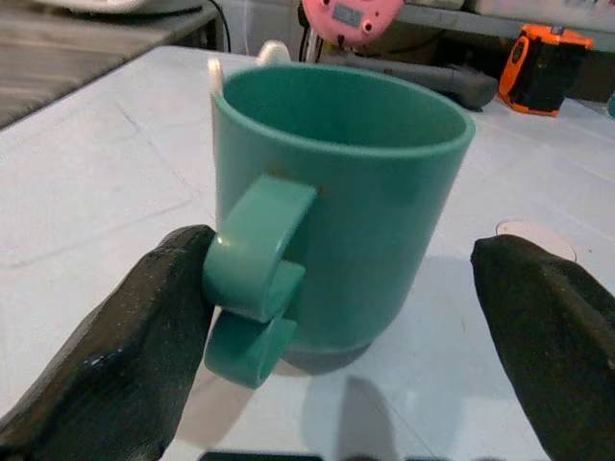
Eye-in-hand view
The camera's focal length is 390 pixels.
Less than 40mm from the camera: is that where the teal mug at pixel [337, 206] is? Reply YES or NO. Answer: NO
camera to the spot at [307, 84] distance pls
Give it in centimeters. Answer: 15.2cm
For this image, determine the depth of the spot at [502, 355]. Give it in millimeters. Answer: 88mm
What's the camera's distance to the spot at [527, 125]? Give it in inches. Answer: 17.1in
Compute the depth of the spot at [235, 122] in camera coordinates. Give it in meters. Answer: 0.097m
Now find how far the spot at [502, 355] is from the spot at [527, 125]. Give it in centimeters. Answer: 42.5cm
